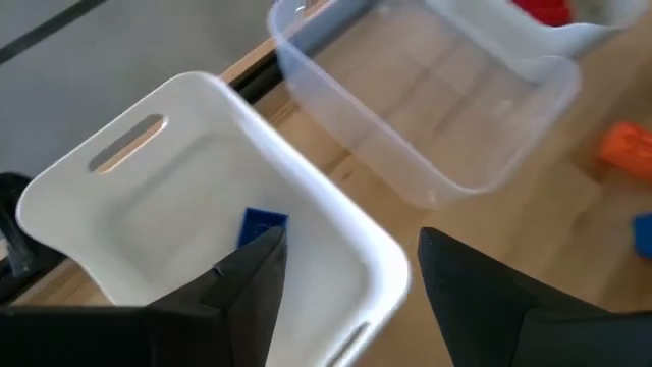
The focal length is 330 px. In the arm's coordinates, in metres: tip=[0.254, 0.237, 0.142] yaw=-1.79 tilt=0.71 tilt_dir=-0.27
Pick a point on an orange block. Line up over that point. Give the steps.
Orange block: pixel (626, 148)
Where the gripper would land: (335, 281)
Error right in the picture ≈ 0.255 m
Error up in the picture ≈ 0.109 m
Picture right, in the arm's axes = (cos(yaw), sin(yaw)) = (cos(-1.79), sin(-1.79)) = (-0.217, -0.976)
Picture up, in the arm's axes = (-sin(yaw), cos(yaw)) = (0.976, -0.217)
Move = error right × picture right + error up × picture up = 0.255 × (-0.217, -0.976) + 0.109 × (0.976, -0.217) = (0.051, -0.273) m
New position = tip + move = (0.254, 0.237) + (0.051, -0.273) = (0.305, -0.036) m
Length of the move = √(0.051² + (-0.273)²) = 0.278 m
Lined up before the move (within 0.02 m)? 0.278 ≥ 0.02, so no
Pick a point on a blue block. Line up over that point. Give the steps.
Blue block: pixel (261, 219)
Where the gripper would land: (335, 281)
Error right in the picture ≈ -0.054 m
Error up in the picture ≈ 0.041 m
Picture right, in the arm's axes = (cos(yaw), sin(yaw)) = (cos(-1.79), sin(-1.79)) = (-0.217, -0.976)
Picture up, in the arm's axes = (-sin(yaw), cos(yaw)) = (0.976, -0.217)
Move = error right × picture right + error up × picture up = -0.054 × (-0.217, -0.976) + 0.041 × (0.976, -0.217) = (0.052, 0.044) m
New position = tip + move = (0.254, 0.237) + (0.052, 0.044) = (0.306, 0.281) m
Length of the move = √(0.052² + 0.044²) = 0.068 m
Lined up before the move (within 0.02 m)? 0.068 ≥ 0.02, so no
